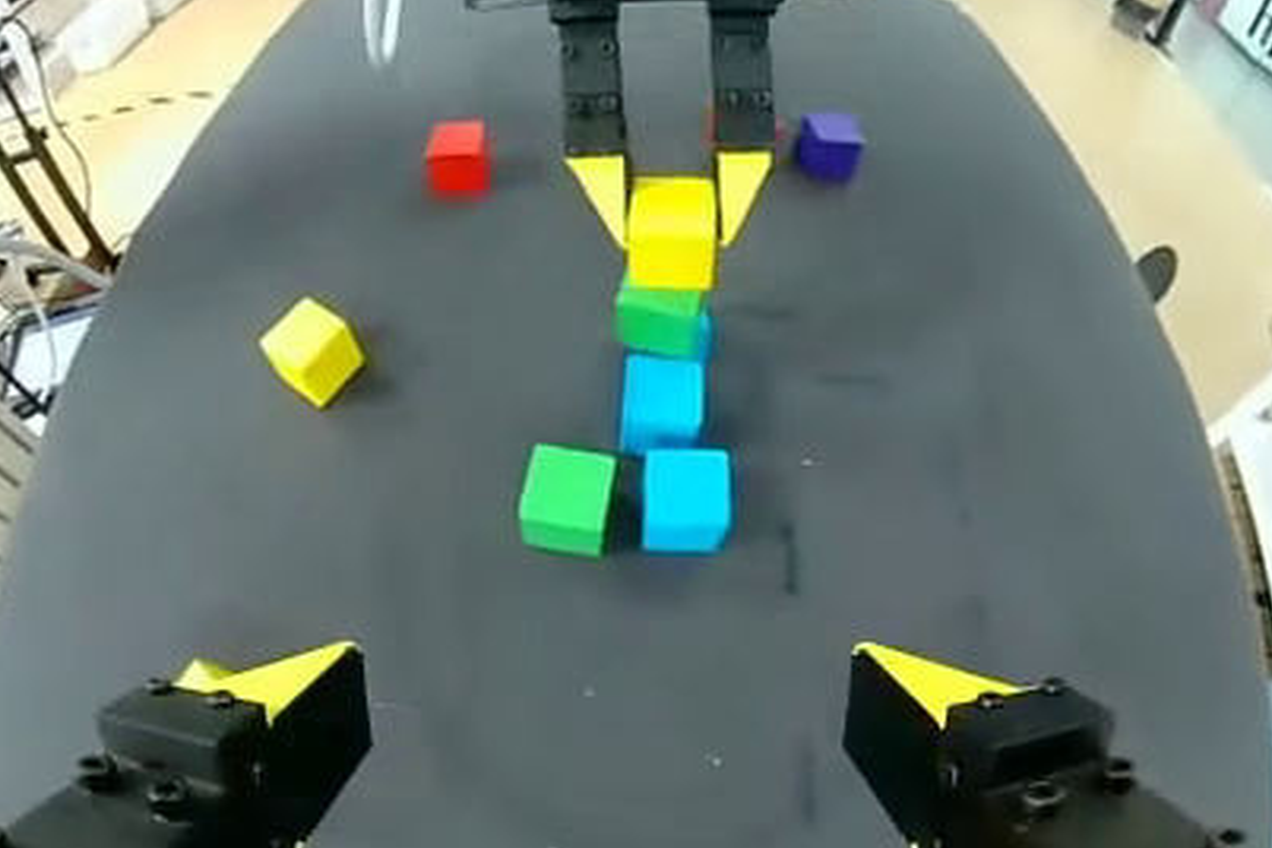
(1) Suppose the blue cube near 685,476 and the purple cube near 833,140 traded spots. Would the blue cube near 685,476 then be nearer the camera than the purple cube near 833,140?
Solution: no
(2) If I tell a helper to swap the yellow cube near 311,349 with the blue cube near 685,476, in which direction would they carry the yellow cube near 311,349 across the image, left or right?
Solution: right
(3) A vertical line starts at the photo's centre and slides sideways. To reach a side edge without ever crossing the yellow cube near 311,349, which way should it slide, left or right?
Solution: right
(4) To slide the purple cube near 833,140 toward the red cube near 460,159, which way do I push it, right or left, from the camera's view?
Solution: left
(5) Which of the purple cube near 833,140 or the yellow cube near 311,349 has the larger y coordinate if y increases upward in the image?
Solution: the purple cube
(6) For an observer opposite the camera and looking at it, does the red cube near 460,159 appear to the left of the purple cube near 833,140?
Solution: no
